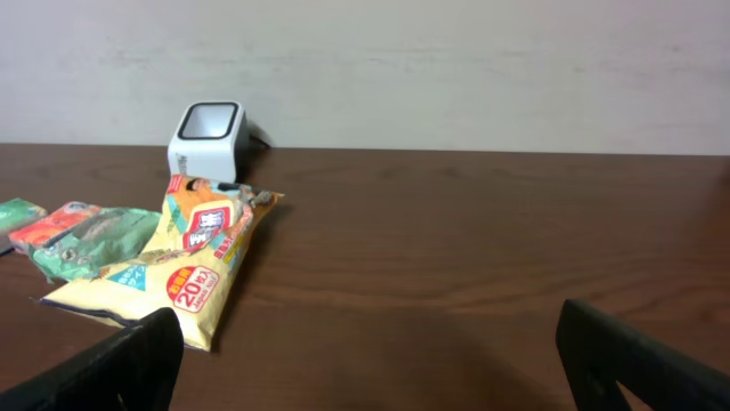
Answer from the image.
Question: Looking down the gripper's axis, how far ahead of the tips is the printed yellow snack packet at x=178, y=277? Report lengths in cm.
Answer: Around 16.6 cm forward.

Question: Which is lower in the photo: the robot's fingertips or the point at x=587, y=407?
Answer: In the photo, the point at x=587, y=407 appears lower than the robot's fingertips.

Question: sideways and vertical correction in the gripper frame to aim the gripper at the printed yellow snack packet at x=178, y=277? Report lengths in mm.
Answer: You'd move 145 mm left and 102 mm down.

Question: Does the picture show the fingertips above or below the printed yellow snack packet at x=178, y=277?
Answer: The fingertips appear below the printed yellow snack packet at x=178, y=277 in the picture.

